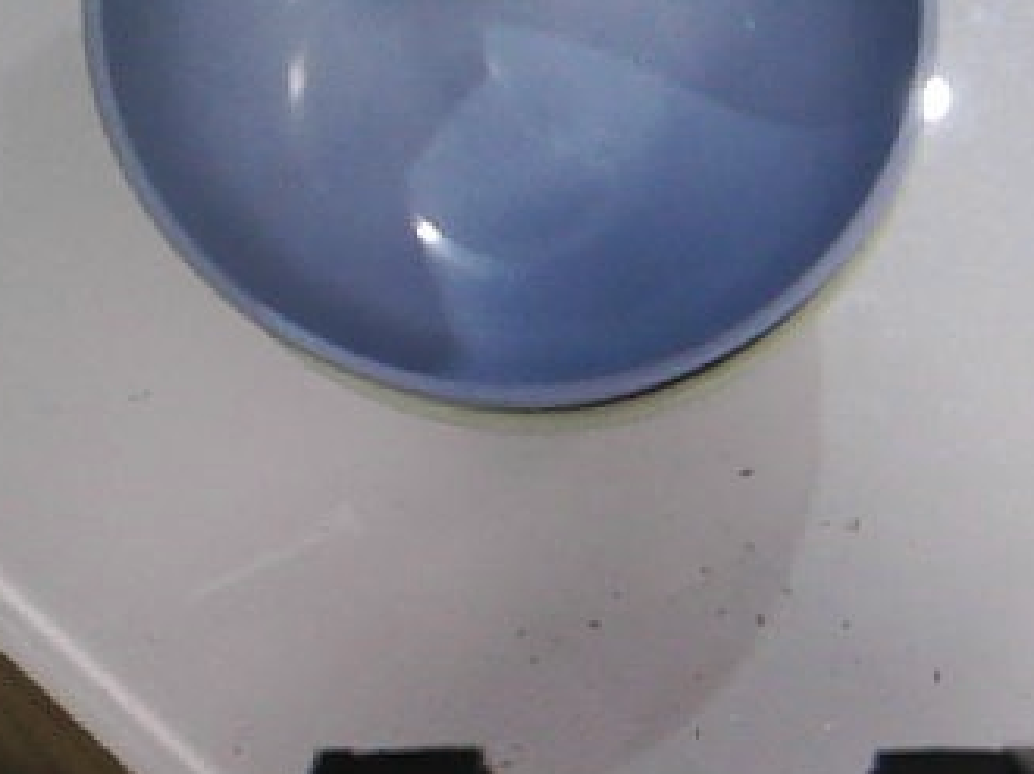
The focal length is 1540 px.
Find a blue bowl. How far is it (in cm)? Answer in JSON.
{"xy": [506, 73], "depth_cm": 32.0}
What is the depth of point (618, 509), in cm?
30.4
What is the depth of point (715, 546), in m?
0.30
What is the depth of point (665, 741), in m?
0.29
